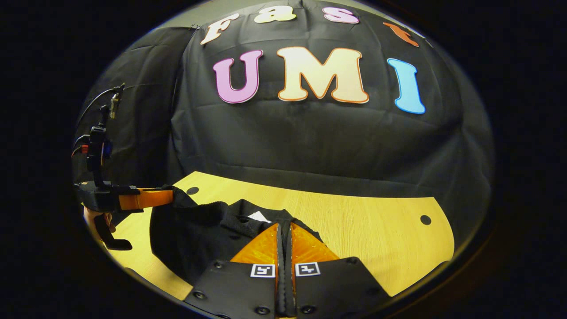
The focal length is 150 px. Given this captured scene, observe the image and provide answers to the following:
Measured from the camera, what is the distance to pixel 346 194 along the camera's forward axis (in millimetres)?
606

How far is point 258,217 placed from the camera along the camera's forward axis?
348 millimetres

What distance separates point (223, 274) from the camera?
56 millimetres

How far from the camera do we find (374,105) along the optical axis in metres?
0.40

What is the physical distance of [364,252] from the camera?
0.22m

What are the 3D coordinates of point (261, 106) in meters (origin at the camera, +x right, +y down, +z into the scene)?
(-0.080, -0.308, 0.531)

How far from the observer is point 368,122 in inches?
17.19

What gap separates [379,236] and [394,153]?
40.0 centimetres

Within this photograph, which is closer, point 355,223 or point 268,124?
point 355,223

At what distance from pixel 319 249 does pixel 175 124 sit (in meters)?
0.95

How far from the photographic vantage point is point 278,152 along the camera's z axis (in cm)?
60.5

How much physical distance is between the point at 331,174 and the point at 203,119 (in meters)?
0.70

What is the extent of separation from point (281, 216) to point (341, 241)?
15.9cm

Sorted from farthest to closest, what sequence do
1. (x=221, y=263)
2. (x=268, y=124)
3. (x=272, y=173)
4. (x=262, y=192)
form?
(x=272, y=173) > (x=268, y=124) > (x=262, y=192) > (x=221, y=263)

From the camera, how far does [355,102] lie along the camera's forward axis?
415mm

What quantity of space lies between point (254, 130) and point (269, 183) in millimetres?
282

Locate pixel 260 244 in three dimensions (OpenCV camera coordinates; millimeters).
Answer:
(-16, 63, 102)

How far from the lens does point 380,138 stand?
44.8 centimetres

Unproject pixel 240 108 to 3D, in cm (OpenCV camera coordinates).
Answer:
(-17.3, -31.9, 55.8)

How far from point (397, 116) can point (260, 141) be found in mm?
580

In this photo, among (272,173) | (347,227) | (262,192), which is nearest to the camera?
(347,227)

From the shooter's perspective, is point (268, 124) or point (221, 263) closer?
point (221, 263)

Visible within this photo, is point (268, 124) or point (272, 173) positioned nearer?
point (268, 124)
